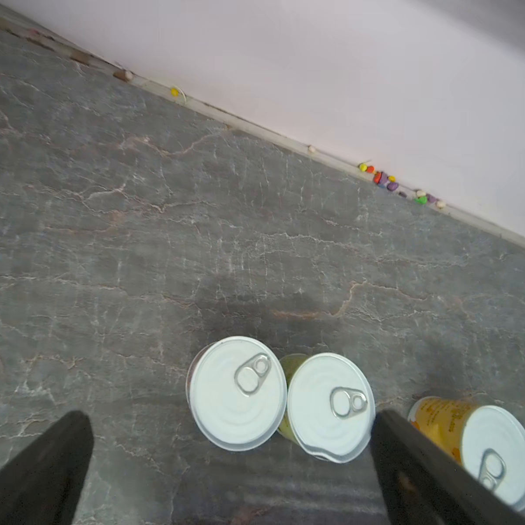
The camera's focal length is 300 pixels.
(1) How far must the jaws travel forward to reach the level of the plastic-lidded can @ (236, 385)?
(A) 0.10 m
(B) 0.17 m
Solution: A
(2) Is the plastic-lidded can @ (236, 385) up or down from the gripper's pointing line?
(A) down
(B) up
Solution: A
